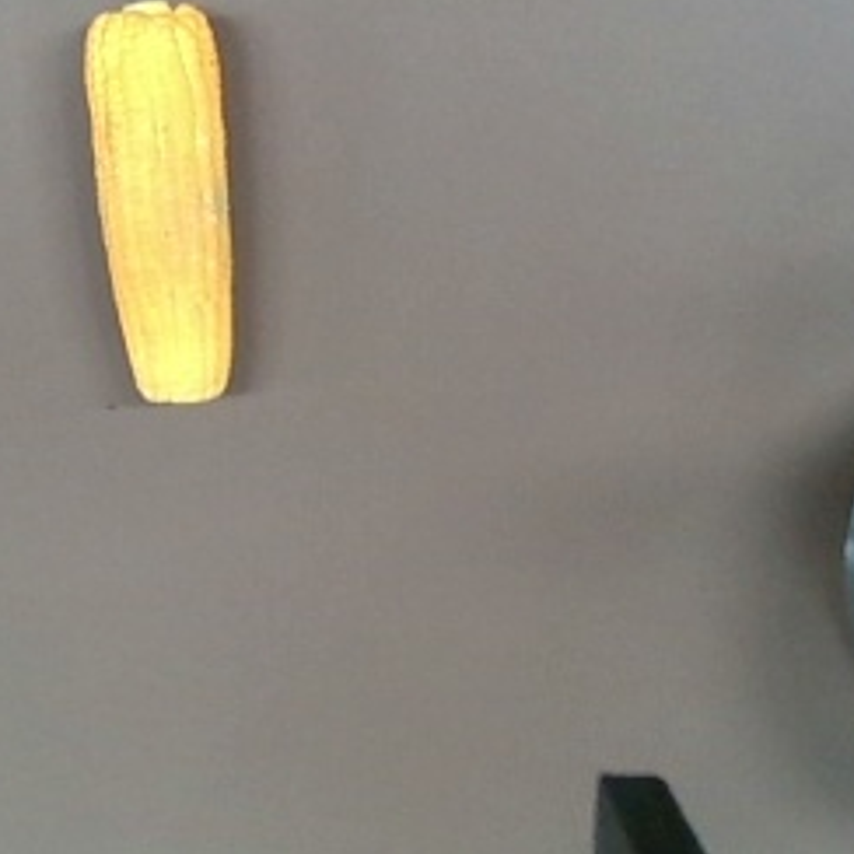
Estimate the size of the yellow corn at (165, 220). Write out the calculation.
Physical size ~ 15.4 cm
Opposite edges: (145, 1), (183, 402)
Size in pixels = sqrt((183 - 145)**2 + (402 - 1)**2) = 403 px
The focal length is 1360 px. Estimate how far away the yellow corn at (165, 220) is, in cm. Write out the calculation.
Depth = focal length * physical size / size in pixels = 1360 * 15.4 / 403 = 52.0 cm
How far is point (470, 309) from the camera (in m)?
0.561
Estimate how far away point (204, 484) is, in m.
0.574
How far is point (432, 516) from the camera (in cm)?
57.8
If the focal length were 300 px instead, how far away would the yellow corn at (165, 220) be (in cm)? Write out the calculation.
Depth = focal length * physical size / size in pixels = 300 * 15.4 / 403 = 11.5 cm
